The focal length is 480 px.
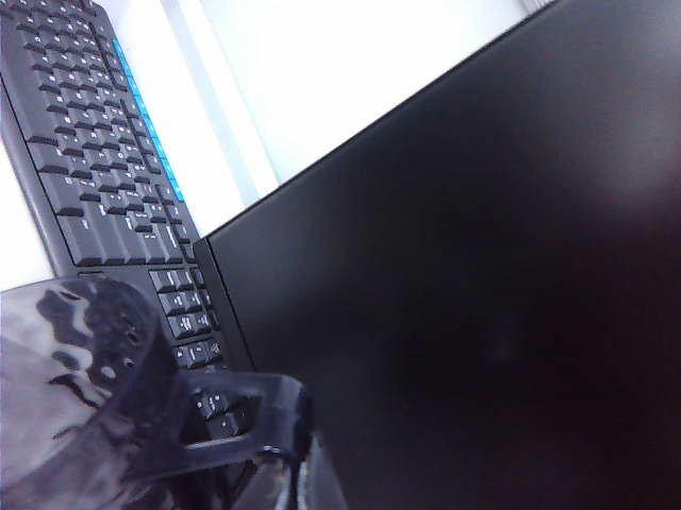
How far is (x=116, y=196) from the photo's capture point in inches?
14.78

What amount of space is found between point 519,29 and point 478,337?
0.514 feet

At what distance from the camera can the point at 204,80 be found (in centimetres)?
45.7

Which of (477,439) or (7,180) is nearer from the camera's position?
(477,439)

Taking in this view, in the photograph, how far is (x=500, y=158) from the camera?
0.243 m

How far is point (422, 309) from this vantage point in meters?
0.257

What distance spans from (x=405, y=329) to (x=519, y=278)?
0.065m

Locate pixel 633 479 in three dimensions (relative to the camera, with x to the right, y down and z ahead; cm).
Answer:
(12.4, 9.8, 20.9)

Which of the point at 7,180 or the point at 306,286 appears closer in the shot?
the point at 306,286

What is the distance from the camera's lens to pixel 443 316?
25.1cm

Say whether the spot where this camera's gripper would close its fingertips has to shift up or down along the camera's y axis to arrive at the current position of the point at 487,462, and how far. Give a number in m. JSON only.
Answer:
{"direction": "down", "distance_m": 0.065}

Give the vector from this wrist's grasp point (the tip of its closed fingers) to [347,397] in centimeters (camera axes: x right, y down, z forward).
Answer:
(0.9, 4.5, 17.9)

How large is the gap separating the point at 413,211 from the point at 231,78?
27.3 centimetres

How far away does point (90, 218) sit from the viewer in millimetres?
345

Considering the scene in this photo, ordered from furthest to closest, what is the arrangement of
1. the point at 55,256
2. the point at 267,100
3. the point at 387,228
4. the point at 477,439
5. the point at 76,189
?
1. the point at 267,100
2. the point at 76,189
3. the point at 55,256
4. the point at 387,228
5. the point at 477,439

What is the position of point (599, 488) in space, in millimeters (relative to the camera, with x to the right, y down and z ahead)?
(112, 104, 215)

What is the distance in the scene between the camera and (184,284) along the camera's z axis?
1.282 feet

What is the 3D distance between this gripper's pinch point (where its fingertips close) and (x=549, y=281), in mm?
171

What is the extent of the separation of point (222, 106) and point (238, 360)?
0.822 feet

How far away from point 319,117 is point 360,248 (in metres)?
0.181

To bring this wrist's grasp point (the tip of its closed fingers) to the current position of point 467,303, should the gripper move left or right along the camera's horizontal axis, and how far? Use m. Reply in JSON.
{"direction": "right", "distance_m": 0.070}

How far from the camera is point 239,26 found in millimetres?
450

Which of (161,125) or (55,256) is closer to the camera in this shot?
(55,256)

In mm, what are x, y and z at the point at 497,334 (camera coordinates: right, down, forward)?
(74, 40, 238)

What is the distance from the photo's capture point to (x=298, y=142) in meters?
0.421

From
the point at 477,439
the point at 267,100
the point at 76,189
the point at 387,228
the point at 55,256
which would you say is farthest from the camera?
the point at 267,100

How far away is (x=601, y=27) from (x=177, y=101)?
14.65 inches
